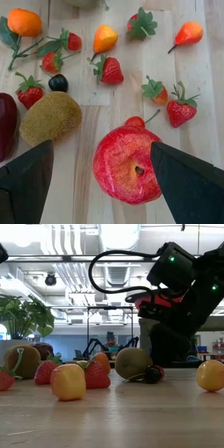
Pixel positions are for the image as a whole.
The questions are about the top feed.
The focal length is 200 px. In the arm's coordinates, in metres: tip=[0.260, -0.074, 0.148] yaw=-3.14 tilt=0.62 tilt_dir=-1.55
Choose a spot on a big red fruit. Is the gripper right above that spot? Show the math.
Big red fruit: at (126, 165)
Spot straight below the gripper: (97, 158)
Gap right in the image ~ 0.026 m
Gap up in the image ~ -0.007 m
Image right, in the arm's axes = (cos(yaw), sin(yaw)) = (cos(-3.14), sin(-3.14)) = (-1.000, -0.002)
Image up, in the arm's axes = (-sin(yaw), cos(yaw)) = (0.002, -1.000)
Move = gap right * image right + gap up * image up = 0.026 * (-1.000, -0.002) + (-0.007) * (0.002, -1.000) = (-0.026, 0.007) m
Target = tip + move = (0.260, -0.074) + (-0.026, 0.007) = (0.234, -0.067) m
Distance to move = sqrt((-0.026)**2 + 0.007**2) = 0.027 m
Lined up (within 0.02 m)? 0.027 >= 0.02, so no
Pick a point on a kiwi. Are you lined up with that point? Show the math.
Kiwi: at (50, 117)
Spot straight below the gripper: (97, 158)
Gap right in the image ~ -0.048 m
Gap up in the image ~ 0.042 m
Image right, in the arm's axes = (cos(yaw), sin(yaw)) = (cos(-3.14), sin(-3.14)) = (-1.000, -0.002)
Image up, in the arm's axes = (-sin(yaw), cos(yaw)) = (0.002, -1.000)
Move = gap right * image right + gap up * image up = -0.048 * (-1.000, -0.002) + 0.042 * (0.002, -1.000) = (0.048, -0.042) m
Target = tip + move = (0.260, -0.074) + (0.048, -0.042) = (0.308, -0.116) m
Distance to move = sqrt(0.048**2 + (-0.042)**2) = 0.064 m
Lined up (within 0.02 m)? 0.064 >= 0.02, so no
